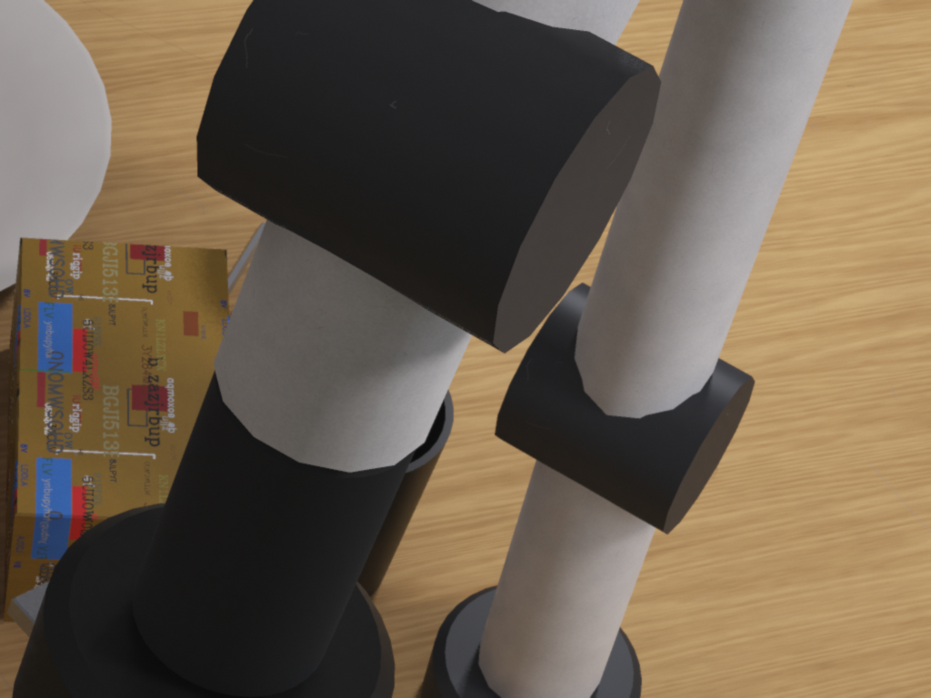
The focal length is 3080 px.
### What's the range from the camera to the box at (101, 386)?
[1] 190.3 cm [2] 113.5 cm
2

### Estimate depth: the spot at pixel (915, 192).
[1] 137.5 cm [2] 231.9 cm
1

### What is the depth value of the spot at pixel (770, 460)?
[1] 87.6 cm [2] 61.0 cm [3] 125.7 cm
3

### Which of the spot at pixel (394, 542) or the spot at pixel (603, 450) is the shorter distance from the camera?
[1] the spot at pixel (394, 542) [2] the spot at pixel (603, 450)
2

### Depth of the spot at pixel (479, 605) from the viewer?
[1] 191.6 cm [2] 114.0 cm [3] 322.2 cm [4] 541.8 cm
2

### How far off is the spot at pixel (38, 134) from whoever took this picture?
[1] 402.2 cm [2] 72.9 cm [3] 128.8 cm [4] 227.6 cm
3

